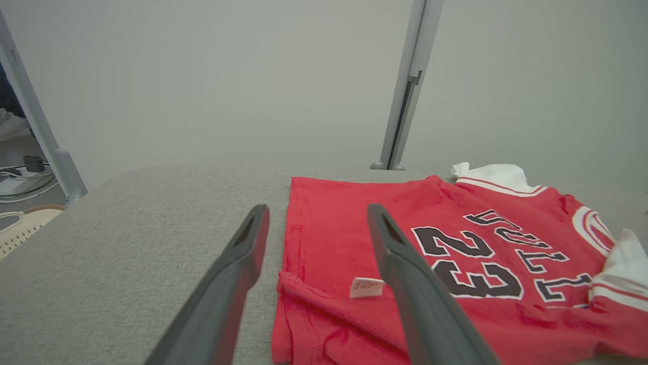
| distance camera to the surface at (x=383, y=255) (inches) | 3 |
| sensor-to-surface at (x=285, y=295) distance (inches) | 8 |
| dist the surface at (x=560, y=220) to the surface at (x=262, y=175) (inches) | 17 |
| closer to camera (the surface at (x=560, y=220) vs the surface at (x=545, y=94)) | surface at (x=560, y=220) |
